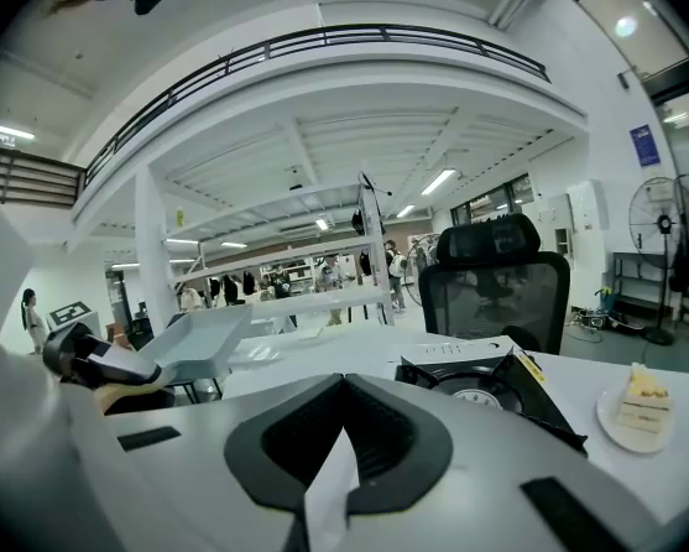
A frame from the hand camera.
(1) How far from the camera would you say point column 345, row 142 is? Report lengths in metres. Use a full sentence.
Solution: From the lens, point column 345, row 142 is about 2.21 m away.
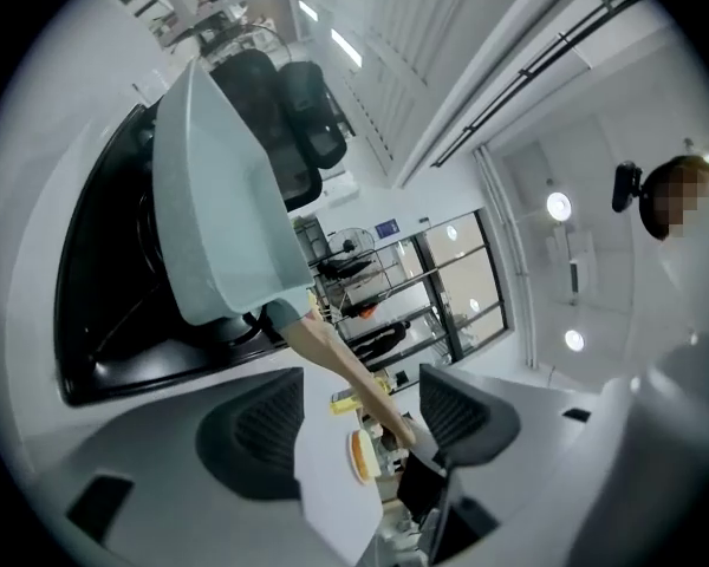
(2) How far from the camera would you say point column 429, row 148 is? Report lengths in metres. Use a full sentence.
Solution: From the lens, point column 429, row 148 is about 2.04 m away.
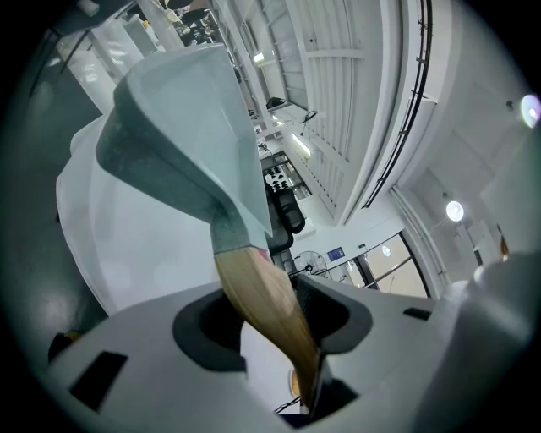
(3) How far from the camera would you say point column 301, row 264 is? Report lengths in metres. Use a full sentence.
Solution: From the lens, point column 301, row 264 is about 3.18 m away.
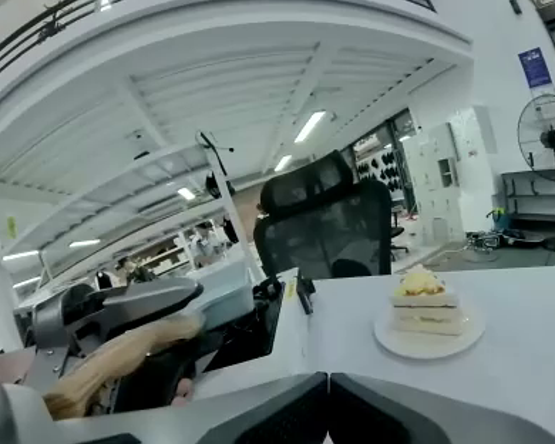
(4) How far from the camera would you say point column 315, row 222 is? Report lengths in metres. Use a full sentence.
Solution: From the lens, point column 315, row 222 is about 0.74 m away.
